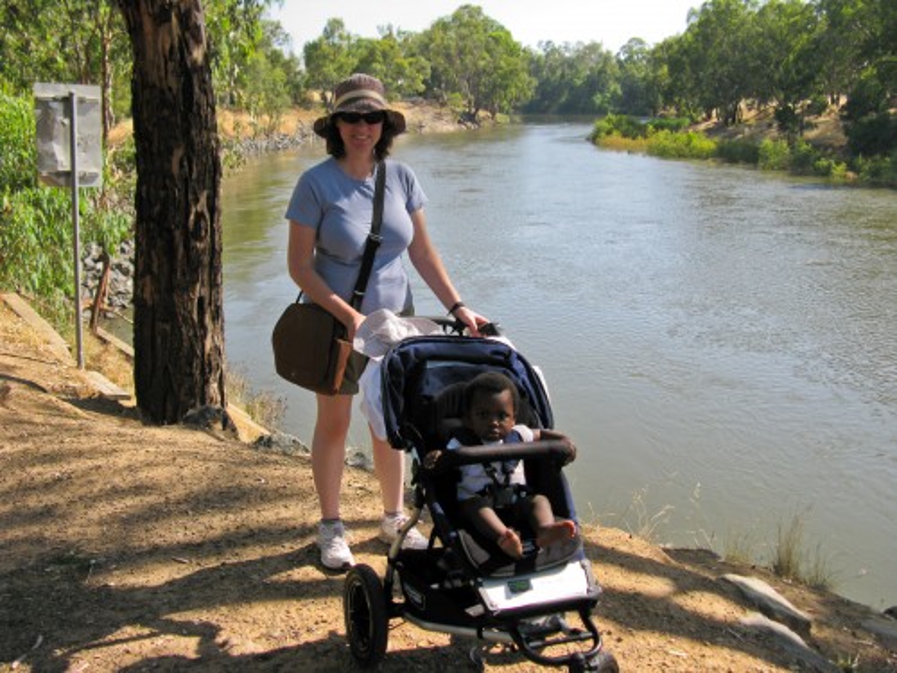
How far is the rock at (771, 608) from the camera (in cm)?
404.5
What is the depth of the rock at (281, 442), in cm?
593.6
